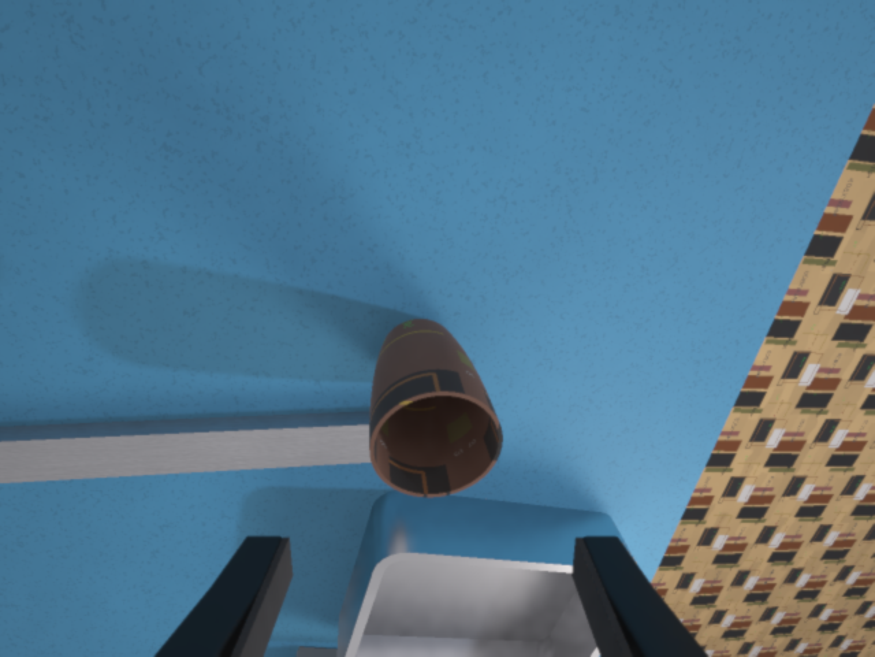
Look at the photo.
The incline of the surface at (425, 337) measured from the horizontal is 83 deg.
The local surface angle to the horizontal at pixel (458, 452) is 88 deg.
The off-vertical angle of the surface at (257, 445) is 90 deg.
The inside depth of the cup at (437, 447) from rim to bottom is 6 centimetres.
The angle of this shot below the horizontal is 62 deg.
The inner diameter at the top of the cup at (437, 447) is 4 centimetres.
